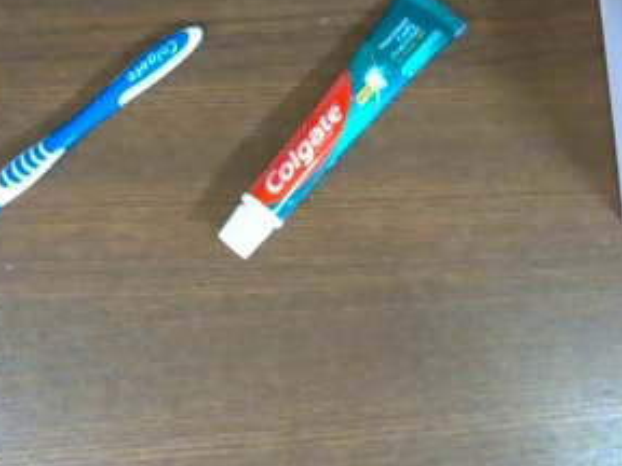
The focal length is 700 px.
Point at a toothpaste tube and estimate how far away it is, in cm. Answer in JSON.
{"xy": [415, 29], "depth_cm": 31.7}
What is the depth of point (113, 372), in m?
0.309
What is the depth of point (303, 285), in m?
0.317
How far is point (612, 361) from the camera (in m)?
0.324
